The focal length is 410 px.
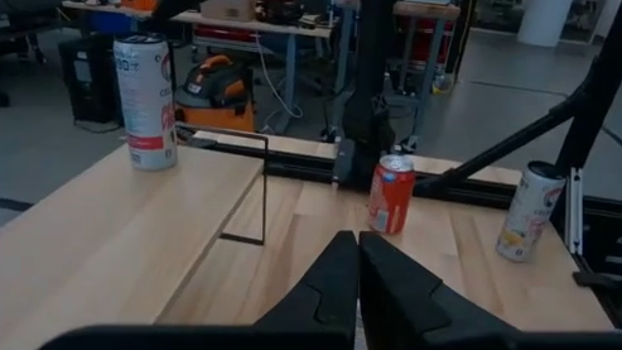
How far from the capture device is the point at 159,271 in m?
0.364

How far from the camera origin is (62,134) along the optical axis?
2.843 metres

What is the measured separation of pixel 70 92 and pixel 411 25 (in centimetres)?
266.4

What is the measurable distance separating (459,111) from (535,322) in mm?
3422

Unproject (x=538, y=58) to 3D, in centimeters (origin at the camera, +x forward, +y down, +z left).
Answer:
(522.7, -151.8, -297.3)

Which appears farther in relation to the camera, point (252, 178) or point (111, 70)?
point (111, 70)

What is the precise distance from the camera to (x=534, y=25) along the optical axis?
529.0 centimetres

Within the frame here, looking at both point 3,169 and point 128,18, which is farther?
point 128,18

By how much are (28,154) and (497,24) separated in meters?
5.694

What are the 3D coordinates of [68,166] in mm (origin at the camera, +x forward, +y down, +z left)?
(2497, -52, 1452)

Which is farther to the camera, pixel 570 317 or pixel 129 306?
pixel 570 317

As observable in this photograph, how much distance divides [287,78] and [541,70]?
3.650 metres

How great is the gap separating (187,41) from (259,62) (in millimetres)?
796

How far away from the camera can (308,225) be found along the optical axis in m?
0.685

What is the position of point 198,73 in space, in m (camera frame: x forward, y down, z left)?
(2.410, -0.585, 0.649)

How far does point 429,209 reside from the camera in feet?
2.481

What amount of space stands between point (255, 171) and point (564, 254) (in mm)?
534

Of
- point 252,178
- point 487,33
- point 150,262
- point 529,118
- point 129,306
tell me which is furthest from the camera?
point 487,33

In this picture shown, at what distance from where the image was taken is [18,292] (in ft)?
1.086

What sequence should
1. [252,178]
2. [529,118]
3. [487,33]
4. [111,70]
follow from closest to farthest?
[252,178], [111,70], [529,118], [487,33]

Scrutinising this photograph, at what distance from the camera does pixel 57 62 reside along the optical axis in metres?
4.177

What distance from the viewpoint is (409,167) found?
2.049 ft

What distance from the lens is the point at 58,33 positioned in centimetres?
420.5
